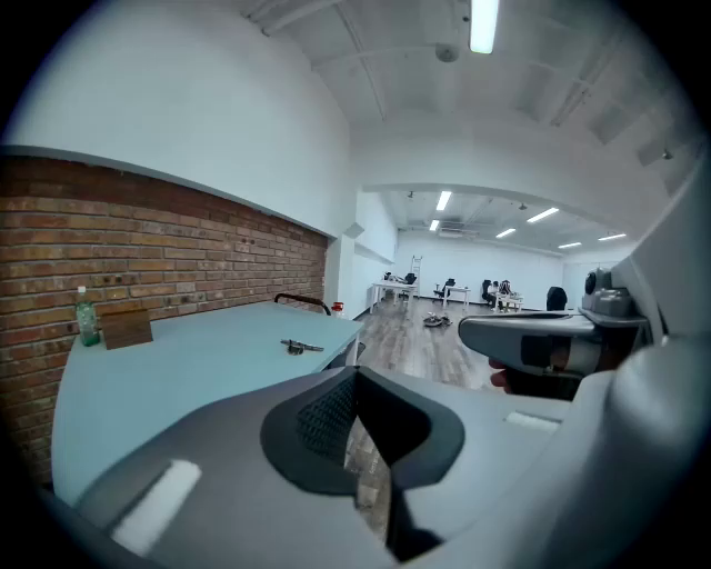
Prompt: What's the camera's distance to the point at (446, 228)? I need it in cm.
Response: It's roughly 556.0 centimetres from the lens.

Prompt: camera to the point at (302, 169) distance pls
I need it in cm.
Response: The camera is 118.5 centimetres from the point at (302, 169).

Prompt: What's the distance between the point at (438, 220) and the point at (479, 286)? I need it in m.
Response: Estimated: 3.016 metres.

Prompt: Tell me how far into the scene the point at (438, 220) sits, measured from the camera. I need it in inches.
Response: The depth is 199.0 inches.

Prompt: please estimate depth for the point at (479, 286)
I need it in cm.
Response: Estimated at 557.3 centimetres.

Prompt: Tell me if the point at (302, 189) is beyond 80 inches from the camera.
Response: No.

